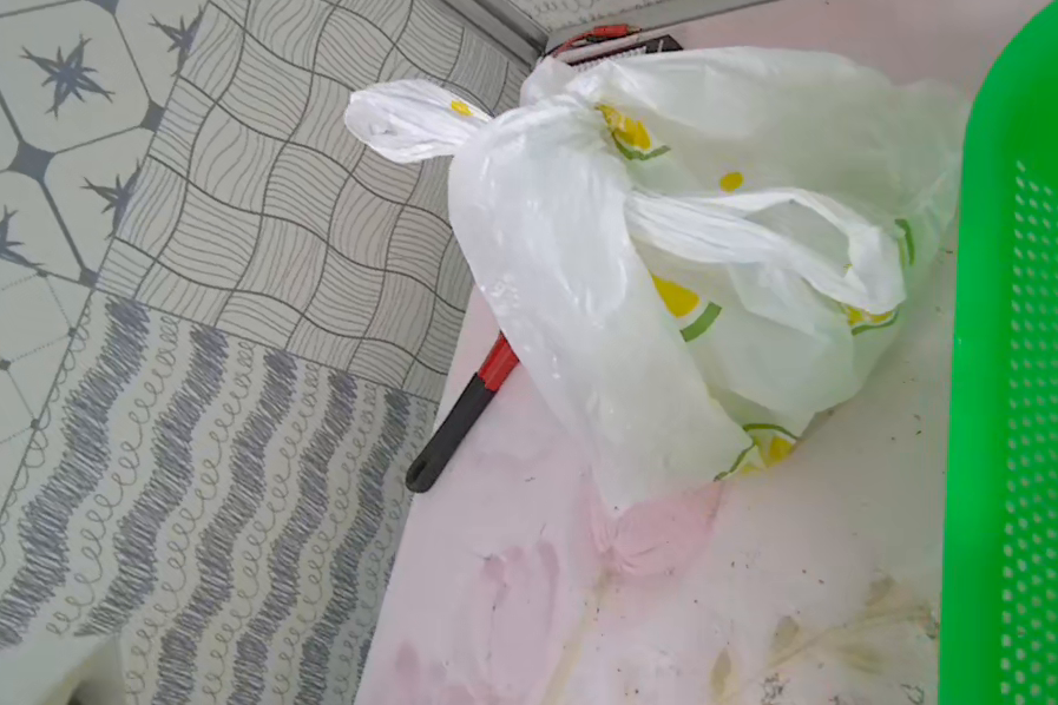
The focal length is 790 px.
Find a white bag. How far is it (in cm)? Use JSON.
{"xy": [702, 209], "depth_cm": 30.5}
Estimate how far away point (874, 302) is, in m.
0.269
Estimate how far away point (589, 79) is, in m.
0.362
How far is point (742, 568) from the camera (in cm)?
44.5
